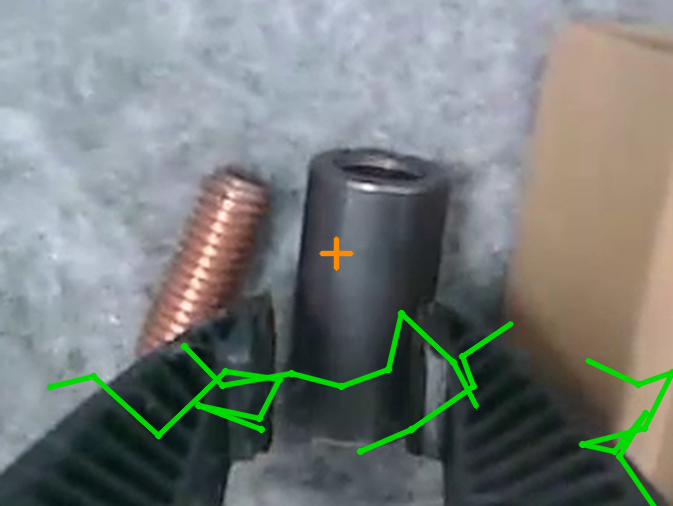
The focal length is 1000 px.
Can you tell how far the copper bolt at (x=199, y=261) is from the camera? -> 5.0 inches.
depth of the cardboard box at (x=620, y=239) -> 4.3 inches.
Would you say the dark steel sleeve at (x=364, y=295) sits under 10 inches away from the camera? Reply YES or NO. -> YES.
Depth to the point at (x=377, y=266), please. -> 4.8 inches.
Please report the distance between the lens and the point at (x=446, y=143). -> 5.3 inches.
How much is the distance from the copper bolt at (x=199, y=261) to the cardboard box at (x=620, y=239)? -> 2.0 inches.
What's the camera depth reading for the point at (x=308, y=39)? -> 5.1 inches.
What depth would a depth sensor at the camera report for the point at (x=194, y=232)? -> 5.1 inches.
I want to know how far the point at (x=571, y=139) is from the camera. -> 4.8 inches.
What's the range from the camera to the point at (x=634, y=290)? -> 4.2 inches.
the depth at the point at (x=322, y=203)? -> 4.9 inches.
